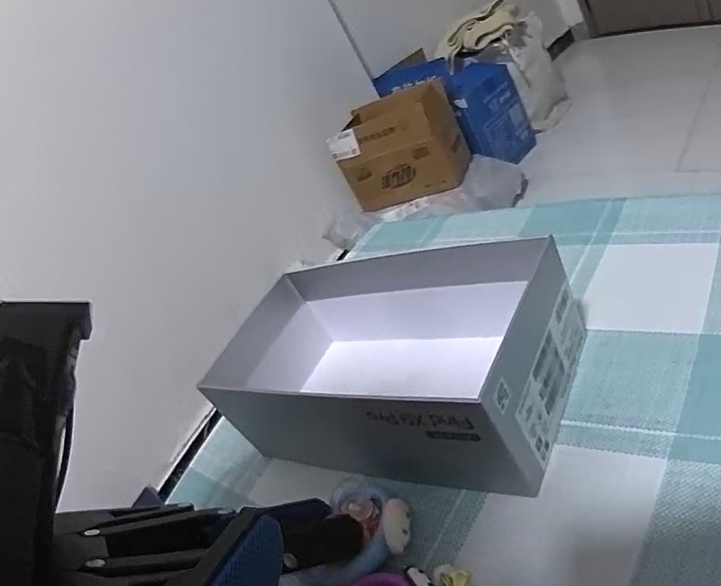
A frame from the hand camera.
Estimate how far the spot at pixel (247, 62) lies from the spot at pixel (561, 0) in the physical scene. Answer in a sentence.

From the spot at pixel (561, 0) to the spot at pixel (247, 62) it is 70.2 inches.

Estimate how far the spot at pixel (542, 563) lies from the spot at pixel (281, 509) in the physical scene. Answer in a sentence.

From the spot at pixel (281, 509) to the spot at pixel (542, 563) it is 4.4 inches.

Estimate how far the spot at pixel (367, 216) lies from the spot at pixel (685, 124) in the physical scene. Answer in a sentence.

From the spot at pixel (685, 124) to the spot at pixel (367, 216) it is 34.7 inches.

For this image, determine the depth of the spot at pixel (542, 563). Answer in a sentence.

The scene depth at the spot at pixel (542, 563) is 6.8 inches.

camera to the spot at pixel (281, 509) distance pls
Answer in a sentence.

From where the picture was taken, the spot at pixel (281, 509) is about 8.6 inches away.

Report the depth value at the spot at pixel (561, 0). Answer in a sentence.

In camera coordinates, the spot at pixel (561, 0) has a depth of 85.4 inches.

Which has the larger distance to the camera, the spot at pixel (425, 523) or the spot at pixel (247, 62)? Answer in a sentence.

In terms of distance to the camera, between the spot at pixel (425, 523) and the spot at pixel (247, 62) the larger belongs to the spot at pixel (247, 62).

